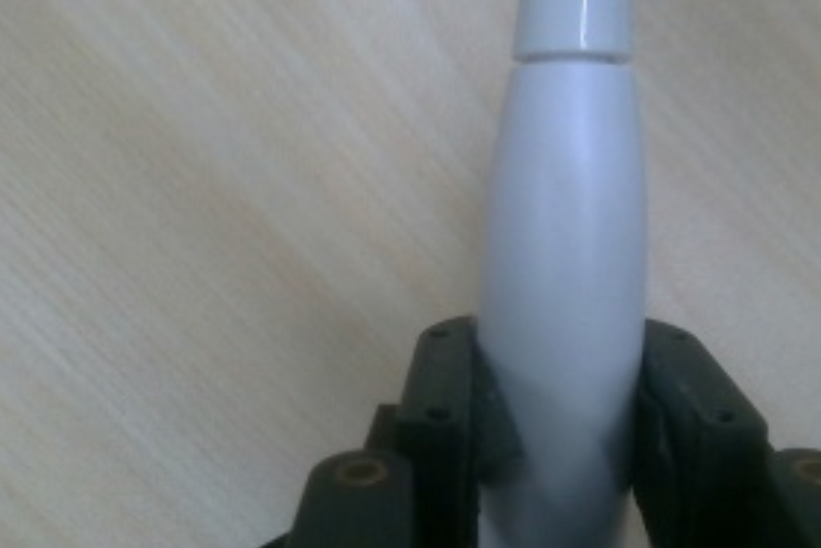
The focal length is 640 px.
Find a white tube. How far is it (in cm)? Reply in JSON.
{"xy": [564, 250], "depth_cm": 8.1}
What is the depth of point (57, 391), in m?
0.13
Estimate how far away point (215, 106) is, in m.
0.13
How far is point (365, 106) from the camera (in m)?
0.13
